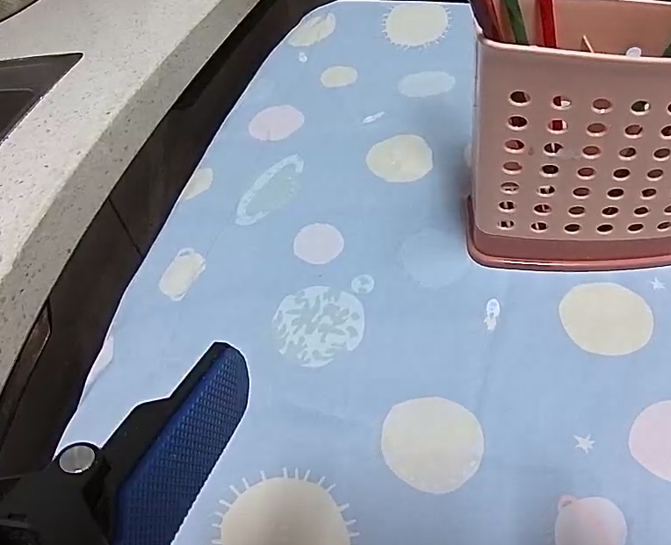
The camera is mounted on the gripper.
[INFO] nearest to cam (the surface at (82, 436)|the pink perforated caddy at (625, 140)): the pink perforated caddy at (625, 140)
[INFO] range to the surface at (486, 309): 29.4 centimetres
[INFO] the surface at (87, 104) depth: 38.6 centimetres
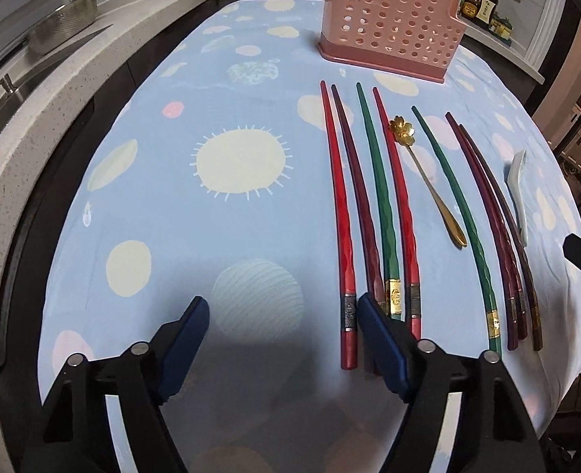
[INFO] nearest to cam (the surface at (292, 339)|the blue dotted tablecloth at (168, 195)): the surface at (292, 339)
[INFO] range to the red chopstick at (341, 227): 14.4 centimetres
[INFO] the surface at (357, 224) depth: 14.7 centimetres
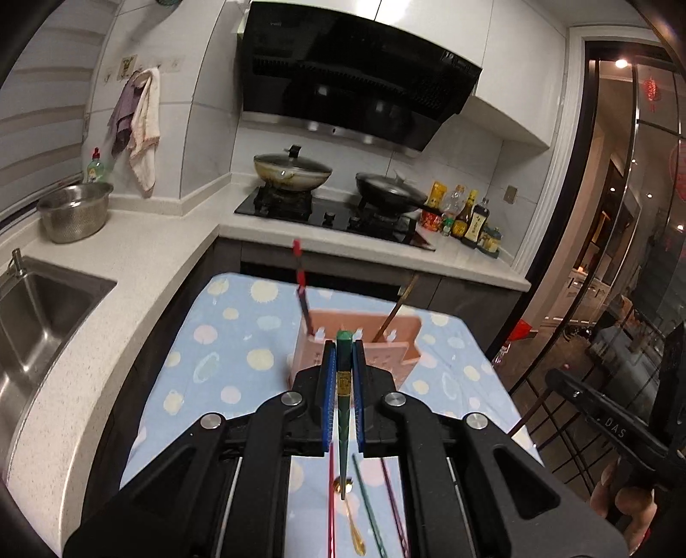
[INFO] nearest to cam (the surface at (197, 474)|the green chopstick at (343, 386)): the surface at (197, 474)
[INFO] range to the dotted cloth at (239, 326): 47.1 centimetres
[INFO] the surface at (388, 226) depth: 107.4 centimetres
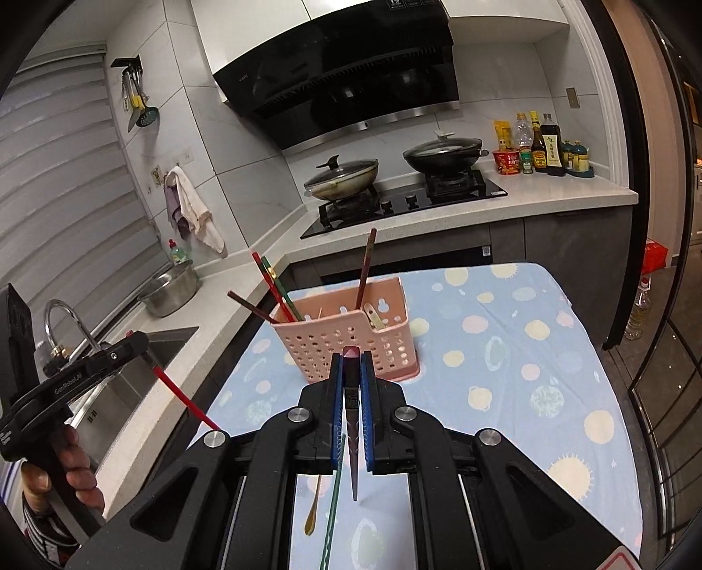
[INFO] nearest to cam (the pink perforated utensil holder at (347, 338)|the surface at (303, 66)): the pink perforated utensil holder at (347, 338)
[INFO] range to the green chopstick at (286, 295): 40.6 centimetres
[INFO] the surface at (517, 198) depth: 70.6 centimetres
